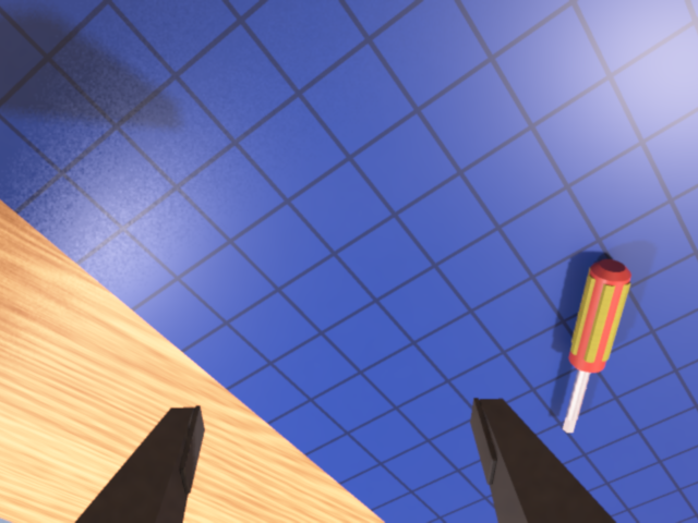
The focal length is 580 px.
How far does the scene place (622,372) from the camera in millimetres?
310

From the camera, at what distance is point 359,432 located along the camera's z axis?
13.07 inches

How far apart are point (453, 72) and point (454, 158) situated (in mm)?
36

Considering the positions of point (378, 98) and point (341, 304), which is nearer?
point (378, 98)

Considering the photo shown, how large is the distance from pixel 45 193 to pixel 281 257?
0.344 feet

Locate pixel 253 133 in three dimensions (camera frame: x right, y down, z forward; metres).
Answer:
(-0.039, -0.052, 0.236)

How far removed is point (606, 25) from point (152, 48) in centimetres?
16.9

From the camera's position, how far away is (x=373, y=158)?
243mm

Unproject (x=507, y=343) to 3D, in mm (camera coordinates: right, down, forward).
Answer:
(81, 42, 298)

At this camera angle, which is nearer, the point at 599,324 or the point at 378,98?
the point at 378,98

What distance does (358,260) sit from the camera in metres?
0.270

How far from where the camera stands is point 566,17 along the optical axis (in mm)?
214

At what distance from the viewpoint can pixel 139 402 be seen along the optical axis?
317mm

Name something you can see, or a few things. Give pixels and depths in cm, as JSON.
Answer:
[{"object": "screwdriver", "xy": [596, 327], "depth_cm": 27.1}]

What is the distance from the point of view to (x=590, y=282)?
0.867ft

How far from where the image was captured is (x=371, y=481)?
0.356 m

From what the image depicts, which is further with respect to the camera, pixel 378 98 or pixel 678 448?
pixel 678 448

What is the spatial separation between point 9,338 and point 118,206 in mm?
102
